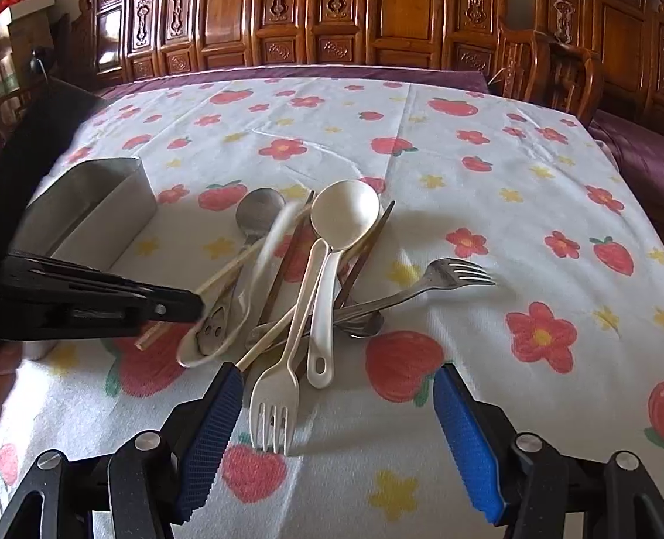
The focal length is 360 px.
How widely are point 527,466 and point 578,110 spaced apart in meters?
0.810

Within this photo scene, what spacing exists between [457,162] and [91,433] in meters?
0.415

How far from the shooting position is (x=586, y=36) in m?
0.816

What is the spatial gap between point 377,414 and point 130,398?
0.151 metres

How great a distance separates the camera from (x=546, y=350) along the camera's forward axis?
20.1 centimetres

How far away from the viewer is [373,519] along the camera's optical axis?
0.142 metres

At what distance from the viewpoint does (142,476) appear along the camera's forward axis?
0.201ft

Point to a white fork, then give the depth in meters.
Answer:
(276, 395), 0.172 meters

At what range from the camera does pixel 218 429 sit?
9.4cm

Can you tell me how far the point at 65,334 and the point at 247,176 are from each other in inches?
11.16

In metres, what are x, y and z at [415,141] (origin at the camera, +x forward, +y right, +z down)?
(0.409, 0.100, -0.155)

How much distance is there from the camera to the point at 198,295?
0.718 feet

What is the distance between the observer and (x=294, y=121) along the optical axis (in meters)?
0.463

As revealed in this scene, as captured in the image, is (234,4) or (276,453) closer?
(276,453)

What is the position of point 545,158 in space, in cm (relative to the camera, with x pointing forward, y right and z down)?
(38.9, 27.2, -14.5)

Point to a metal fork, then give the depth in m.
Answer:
(434, 284), 0.227 m

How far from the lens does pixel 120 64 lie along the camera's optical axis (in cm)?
133.8

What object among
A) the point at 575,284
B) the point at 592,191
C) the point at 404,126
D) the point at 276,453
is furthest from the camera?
the point at 404,126

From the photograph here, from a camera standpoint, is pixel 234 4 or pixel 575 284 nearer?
pixel 575 284
